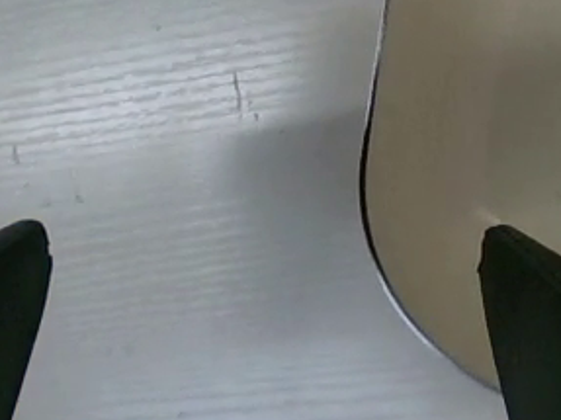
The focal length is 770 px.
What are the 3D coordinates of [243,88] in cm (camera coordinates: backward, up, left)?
(-19.9, 3.2, 1.0)

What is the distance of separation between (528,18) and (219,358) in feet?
0.402

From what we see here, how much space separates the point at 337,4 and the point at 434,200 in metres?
0.055

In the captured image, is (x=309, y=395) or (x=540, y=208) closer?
(x=540, y=208)

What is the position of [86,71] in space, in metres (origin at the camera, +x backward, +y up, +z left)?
(-0.208, 0.038, 0.053)

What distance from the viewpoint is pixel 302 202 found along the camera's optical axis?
0.203 meters

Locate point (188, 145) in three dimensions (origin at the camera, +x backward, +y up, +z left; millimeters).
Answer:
(-207, 18, 25)

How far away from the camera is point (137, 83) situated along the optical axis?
0.206 m

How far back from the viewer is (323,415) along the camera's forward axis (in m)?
0.217

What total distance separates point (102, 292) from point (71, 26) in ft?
0.248

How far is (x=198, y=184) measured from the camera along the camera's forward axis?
20.9 cm

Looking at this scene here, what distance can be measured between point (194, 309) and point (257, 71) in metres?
0.069

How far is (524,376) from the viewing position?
0.122 m

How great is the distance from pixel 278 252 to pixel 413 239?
0.119 ft

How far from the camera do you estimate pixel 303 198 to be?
203 mm

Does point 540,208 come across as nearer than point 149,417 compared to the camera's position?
Yes

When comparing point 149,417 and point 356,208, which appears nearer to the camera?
point 356,208

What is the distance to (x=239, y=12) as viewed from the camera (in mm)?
195

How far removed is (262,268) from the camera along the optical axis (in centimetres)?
21.0

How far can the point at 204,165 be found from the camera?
0.207 meters

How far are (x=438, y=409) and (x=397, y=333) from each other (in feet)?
0.077
